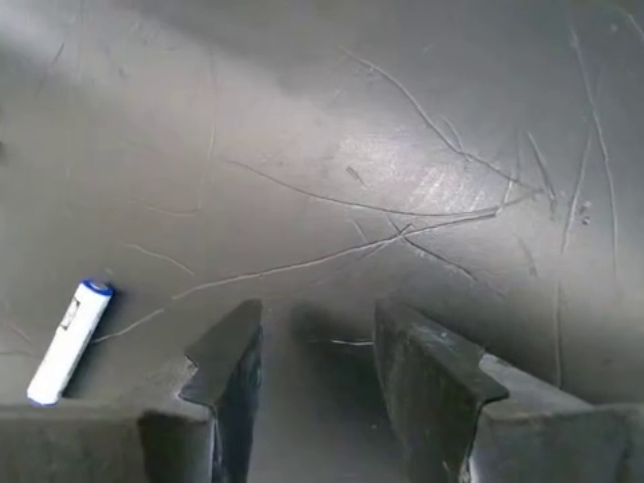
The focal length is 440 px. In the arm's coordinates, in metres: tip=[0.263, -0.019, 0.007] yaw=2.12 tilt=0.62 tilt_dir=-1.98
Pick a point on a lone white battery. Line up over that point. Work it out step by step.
Lone white battery: pixel (69, 341)
Going straight down, the gripper lands at: (329, 317)
Error right in the image ≈ -0.081 m
Error up in the image ≈ -0.008 m
Image right, in the arm's axes = (cos(yaw), sin(yaw)) = (cos(2.12), sin(2.12)) = (-0.522, 0.853)
Image up, in the arm's axes = (-sin(yaw), cos(yaw)) = (-0.853, -0.522)
Move = error right * image right + error up * image up = -0.081 * (-0.522, 0.853) + (-0.008) * (-0.853, -0.522) = (0.049, -0.065) m
Goal = tip + move = (0.263, -0.019) + (0.049, -0.065) = (0.312, -0.084) m
Distance to move = sqrt(0.049^2 + (-0.065)^2) = 0.081 m
Lined up already (within 0.02 m)? 0.081 >= 0.02, so no
